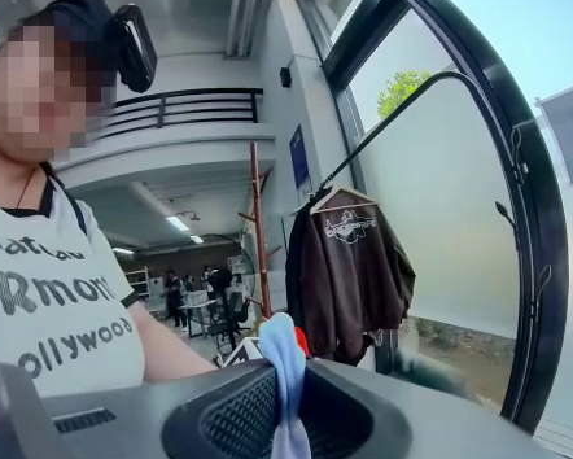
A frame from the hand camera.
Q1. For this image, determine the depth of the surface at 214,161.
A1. 225.7cm

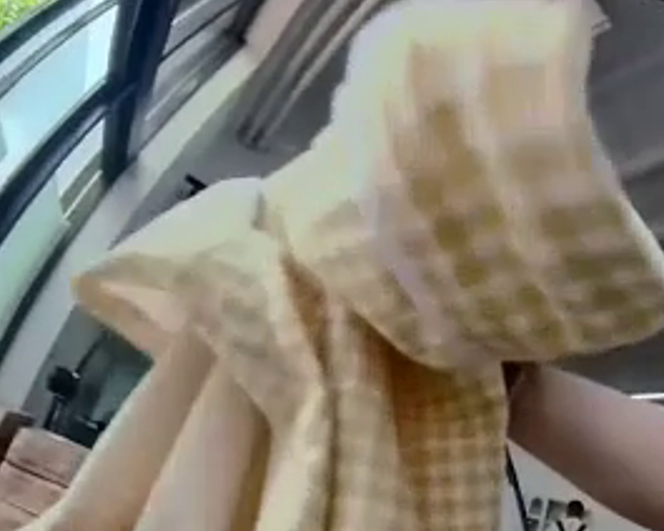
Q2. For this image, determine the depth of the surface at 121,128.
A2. 234.0cm

